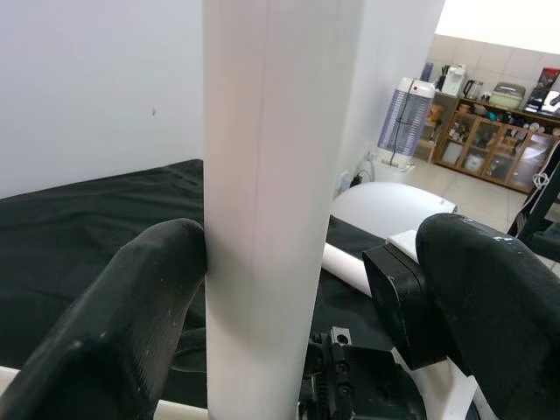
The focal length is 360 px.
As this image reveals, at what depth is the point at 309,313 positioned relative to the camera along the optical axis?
105mm

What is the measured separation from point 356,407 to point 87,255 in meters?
0.429

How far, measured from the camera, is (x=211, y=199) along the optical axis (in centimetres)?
8.8

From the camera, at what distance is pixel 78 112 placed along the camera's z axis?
604mm

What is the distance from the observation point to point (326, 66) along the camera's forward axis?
72 mm

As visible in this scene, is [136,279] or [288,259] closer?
[136,279]

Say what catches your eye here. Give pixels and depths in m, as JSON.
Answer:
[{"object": "leg", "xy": [272, 210], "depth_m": 0.082}]

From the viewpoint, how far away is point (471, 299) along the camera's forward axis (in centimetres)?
7.8

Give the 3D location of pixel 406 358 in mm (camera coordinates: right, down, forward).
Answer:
(54, 63, 151)

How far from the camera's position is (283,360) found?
0.105 m

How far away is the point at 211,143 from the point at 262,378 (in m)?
0.070

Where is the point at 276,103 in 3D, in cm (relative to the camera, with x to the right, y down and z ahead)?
(0.0, -2.2, 7.2)

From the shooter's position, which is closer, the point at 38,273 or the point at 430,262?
the point at 430,262

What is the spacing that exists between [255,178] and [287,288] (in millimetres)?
31

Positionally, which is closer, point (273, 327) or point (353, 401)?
point (273, 327)

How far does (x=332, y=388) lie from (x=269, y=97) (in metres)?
0.133

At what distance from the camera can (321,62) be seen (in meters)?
0.071

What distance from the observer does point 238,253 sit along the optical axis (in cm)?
8.8
